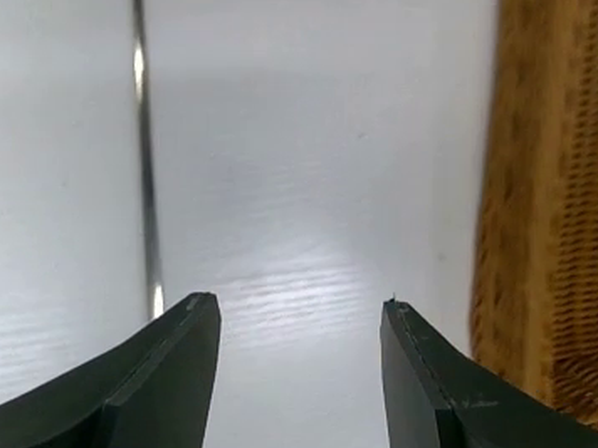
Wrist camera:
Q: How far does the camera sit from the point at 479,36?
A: The depth is 33.2 cm.
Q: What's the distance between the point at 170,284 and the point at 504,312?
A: That's roughly 17.5 cm.
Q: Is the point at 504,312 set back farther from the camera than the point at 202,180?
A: Yes
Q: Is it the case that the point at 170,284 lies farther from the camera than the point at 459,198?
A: No
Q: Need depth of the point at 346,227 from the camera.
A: Its depth is about 32.9 cm.
